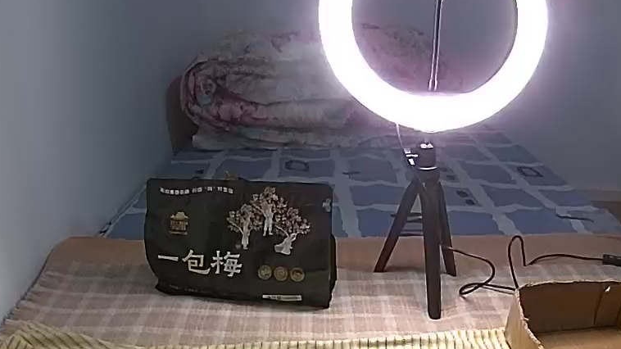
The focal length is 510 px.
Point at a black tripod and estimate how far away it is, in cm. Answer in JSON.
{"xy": [426, 184], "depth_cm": 58.9}
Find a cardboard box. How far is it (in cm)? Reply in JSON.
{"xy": [604, 340], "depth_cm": 51.8}
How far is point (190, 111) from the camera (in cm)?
125.0
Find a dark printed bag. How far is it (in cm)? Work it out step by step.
Pixel: (239, 240)
Endpoints: (237, 299), (244, 180)
Size in pixels = sqrt((244 - 237)^2 + (299 - 180)^2) = 119 px
True size ≈ 14.4 cm
Distance = focal length * true size / size in pixels = 510 * 14.4 / 119 = 61.7 cm
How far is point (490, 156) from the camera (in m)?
1.332
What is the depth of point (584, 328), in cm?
54.2
